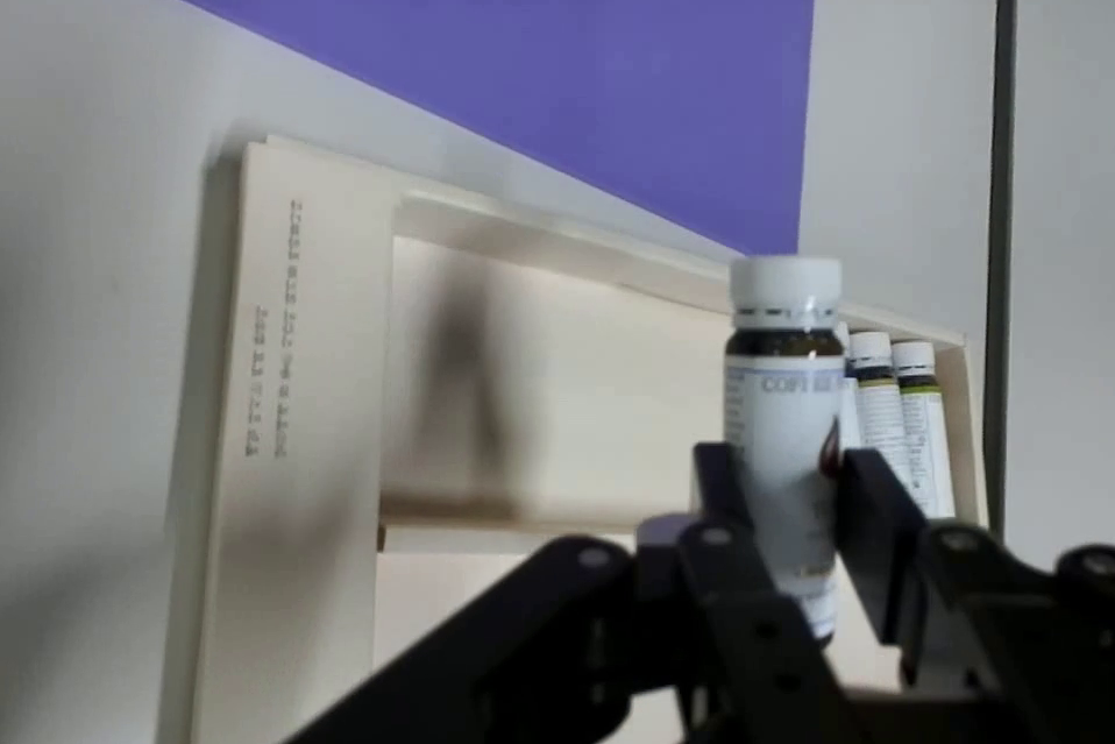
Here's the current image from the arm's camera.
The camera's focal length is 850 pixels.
Is a rightward sweep from the image centre the one that risks meeting the white cap @ [787, 291]? yes
Would pulling the wooden box @ [332, 334] to the left bring it closer to the centre of the photo? no
In top-left-origin pixel coordinates, is the y of the bottle @ [783, 452] minus the y of the white cap @ [787, 291] positive or negative? positive
